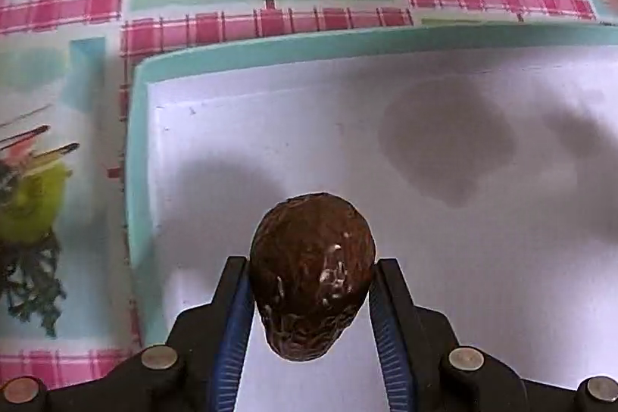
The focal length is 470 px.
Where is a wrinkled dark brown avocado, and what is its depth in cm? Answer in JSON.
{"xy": [313, 245], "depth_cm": 10.2}
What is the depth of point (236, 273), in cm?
10.5
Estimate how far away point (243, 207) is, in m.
0.158
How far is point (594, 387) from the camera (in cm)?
6.0
